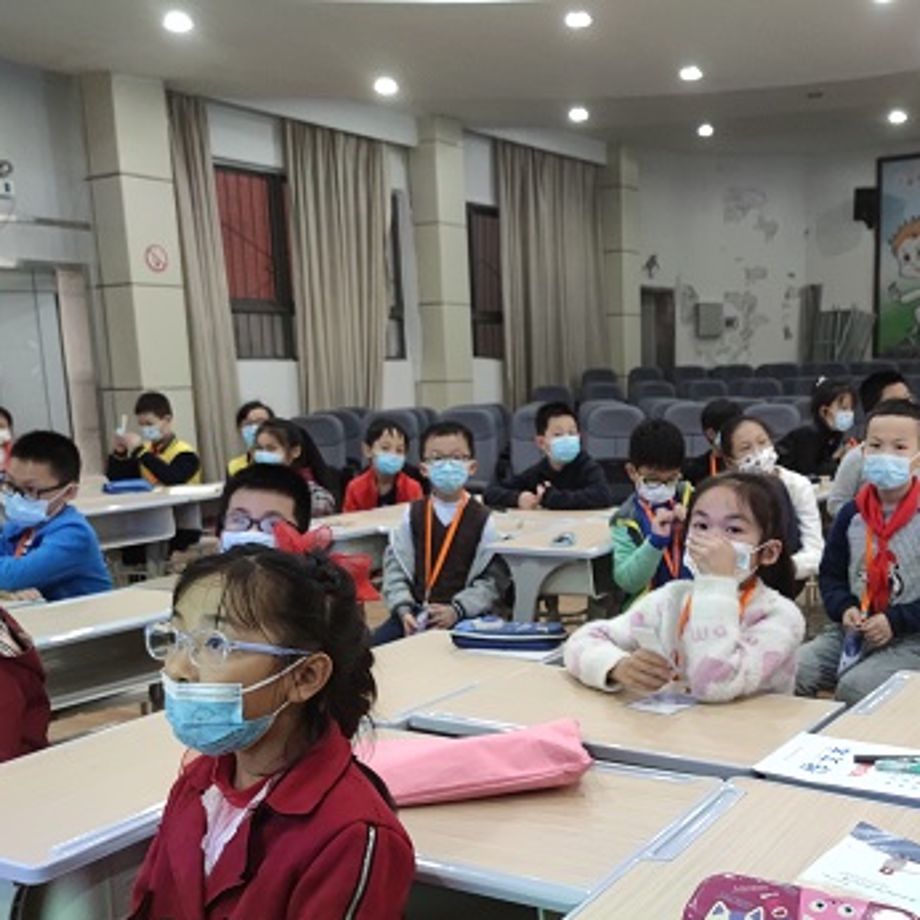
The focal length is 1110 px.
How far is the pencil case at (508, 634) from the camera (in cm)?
221.2
